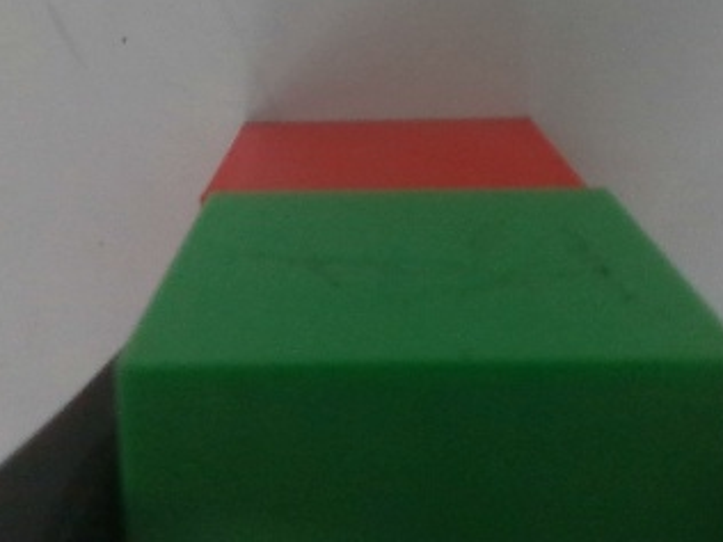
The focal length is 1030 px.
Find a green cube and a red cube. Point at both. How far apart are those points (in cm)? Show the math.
Green cube: at (431, 360), depth ≈ 9.2 cm
Red cube: at (390, 149), depth ≈ 16.4 cm
Difference across the image ≈ 1.8 cm
Depth difference = 16.4 − 9.2 = 7.2 cm
Straight-line distance = √(difference across the image² + depth difference²) = √(1.8² + 7.2²) = 7.4 cm
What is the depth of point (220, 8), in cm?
17.1
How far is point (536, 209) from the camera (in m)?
0.136
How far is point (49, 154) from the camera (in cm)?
17.5
